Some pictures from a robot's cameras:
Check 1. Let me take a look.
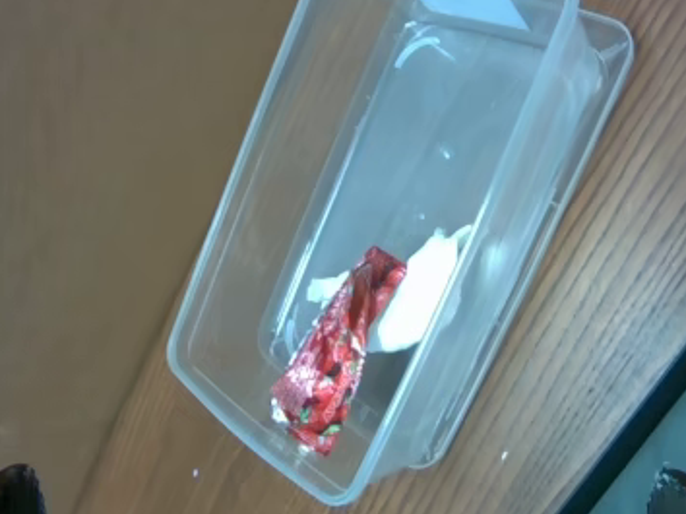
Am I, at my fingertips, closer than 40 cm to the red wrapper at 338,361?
Yes.
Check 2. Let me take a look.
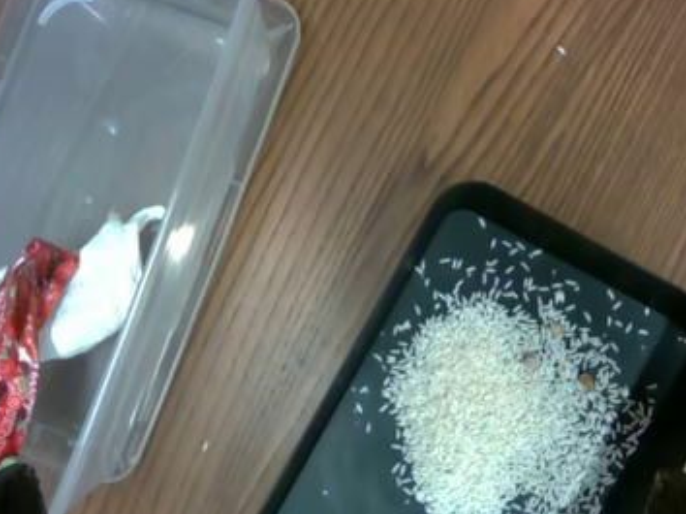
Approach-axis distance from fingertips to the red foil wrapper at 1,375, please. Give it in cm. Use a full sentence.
Ignoring sideways offset, the red foil wrapper at 1,375 is ahead of the fingertips along the approach axis by 20.9 cm.
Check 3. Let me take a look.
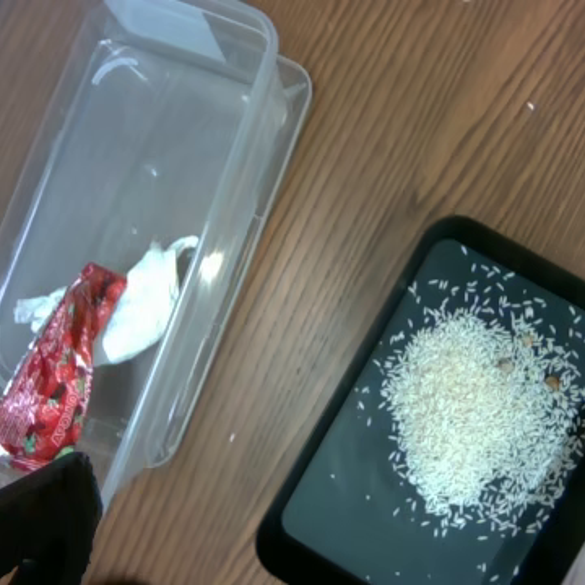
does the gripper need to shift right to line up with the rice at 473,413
Yes.
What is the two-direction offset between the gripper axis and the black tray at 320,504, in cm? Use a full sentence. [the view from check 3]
Pointing the fingers straight at the black tray at 320,504 calls for a shift of 2.0 cm left and 23.0 cm down.
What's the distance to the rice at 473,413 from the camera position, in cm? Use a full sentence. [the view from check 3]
The distance between the camera and the rice at 473,413 comes out to 37.7 cm.
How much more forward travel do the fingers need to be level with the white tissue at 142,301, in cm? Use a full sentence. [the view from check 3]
The forward offset of the white tissue at 142,301 from the gripper's fingertips along the approach axis is 25.4 cm.
